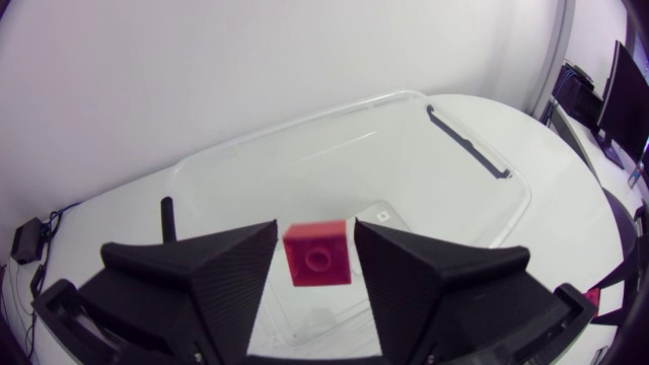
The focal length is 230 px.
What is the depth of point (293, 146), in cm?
21.8
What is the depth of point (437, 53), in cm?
51.1
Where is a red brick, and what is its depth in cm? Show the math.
Pixel: (319, 257)
Edges: (287, 257), (347, 251)
Span in the image = sqrt((347 - 287)^2 + (257 - 251)^2) = 60 px
Actual span: about 2.6 cm
Distance = focal length * actual span / span in the image = 230 * 2.6 / 60 = 10.0 cm
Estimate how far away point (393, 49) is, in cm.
46.2
